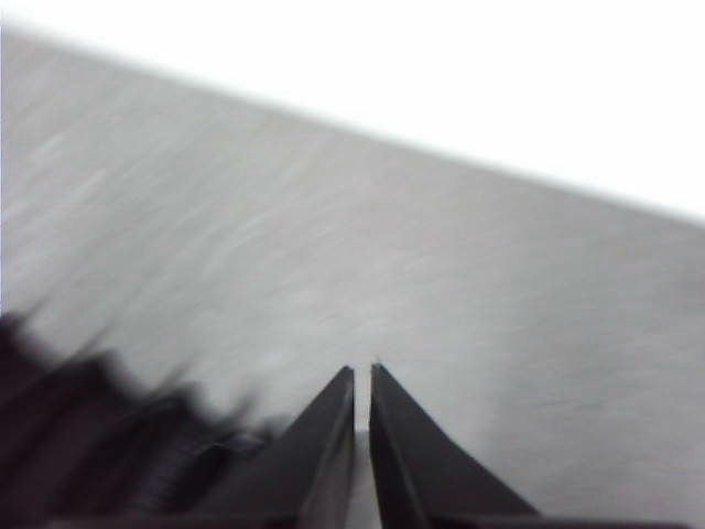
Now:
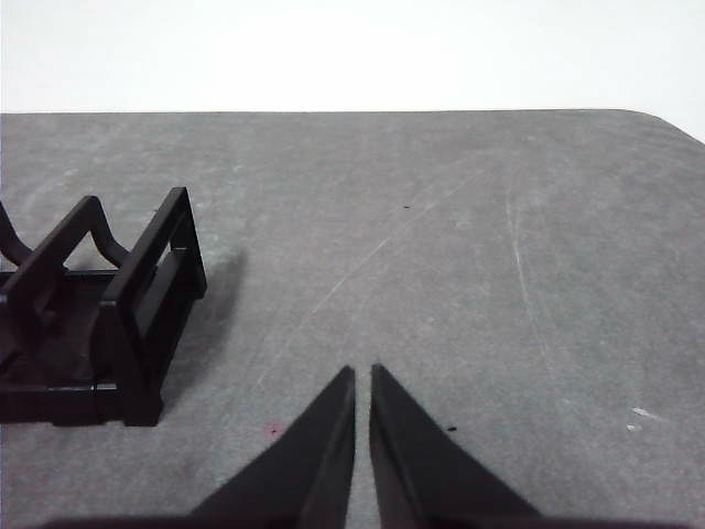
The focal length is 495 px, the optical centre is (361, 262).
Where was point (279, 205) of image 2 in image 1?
[433, 357]
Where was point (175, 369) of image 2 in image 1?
out of view
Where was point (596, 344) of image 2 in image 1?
out of view
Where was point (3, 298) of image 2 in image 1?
out of view
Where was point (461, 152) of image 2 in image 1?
[654, 314]
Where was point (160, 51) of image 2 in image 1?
[350, 91]
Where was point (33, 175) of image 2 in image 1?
[205, 230]
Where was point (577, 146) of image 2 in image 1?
out of view
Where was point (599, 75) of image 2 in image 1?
out of view
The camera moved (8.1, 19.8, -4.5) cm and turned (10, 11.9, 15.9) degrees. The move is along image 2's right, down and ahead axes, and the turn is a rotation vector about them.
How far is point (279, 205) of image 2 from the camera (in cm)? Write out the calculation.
Same point in image 1: (433, 357)
Lens distortion: small
Without the rotation = (433, 357) rotated by (-10, -11.9, -15.9) degrees = (368, 437)
Shift in y = 437 - 205 = 232 px
Pixels from centre = 437 - 262 = 175 px
Depth = (focal length · move down - pixels from centre · move ahead) / shift = (495 · 19.8 - 175 · (-4.5)) / 232 = (9801 - (-787.5)) / 232 = 10588.5 / 232 = 45.6 cm
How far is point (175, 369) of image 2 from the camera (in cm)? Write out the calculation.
Same point in image 1: out of view, so can't triangulate
Estimated depth ≈ 28.6 cm
